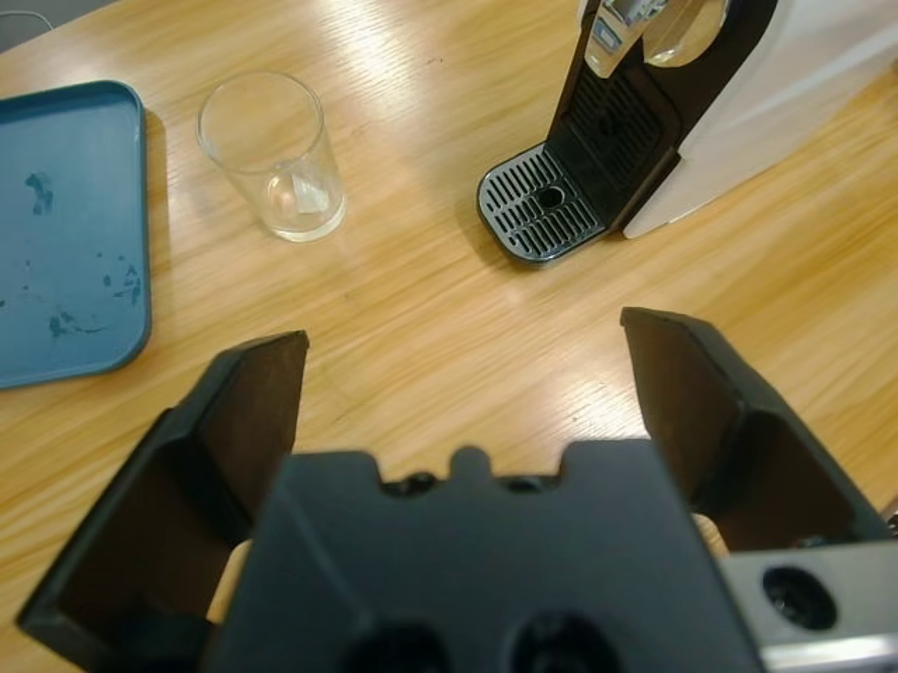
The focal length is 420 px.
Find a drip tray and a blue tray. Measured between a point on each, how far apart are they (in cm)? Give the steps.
Drip tray: pixel (535, 209), depth ≈ 30.4 cm
Blue tray: pixel (73, 143), depth ≈ 31.6 cm
Offset in the image plane ≈ 36.1 cm
Depth offset = 31.6 − 30.4 = 1.2 cm
Straight-line distance = √(offset in the image plane² + depth offset²) = √(36.1² + 1.2²) = 36.1 cm
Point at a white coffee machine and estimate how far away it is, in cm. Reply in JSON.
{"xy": [691, 94], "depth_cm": 19.3}
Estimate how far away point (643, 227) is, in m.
0.309
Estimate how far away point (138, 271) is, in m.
0.295
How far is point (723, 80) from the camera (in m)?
0.178
